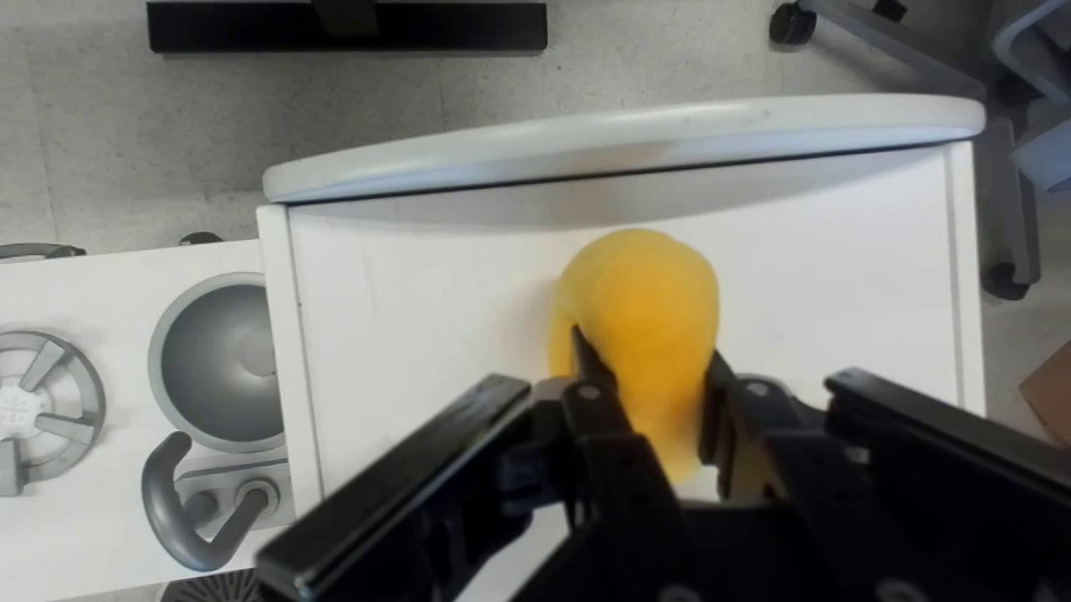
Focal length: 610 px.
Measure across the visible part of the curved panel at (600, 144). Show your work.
True span ≈ 23.4 cm
Opposite edges: (264, 176), (984, 108)
Span in the image = √((984 - 264)² + (176 - 108)²) = 723 px
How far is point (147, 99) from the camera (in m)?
0.94
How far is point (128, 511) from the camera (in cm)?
55.1
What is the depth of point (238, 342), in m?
0.59
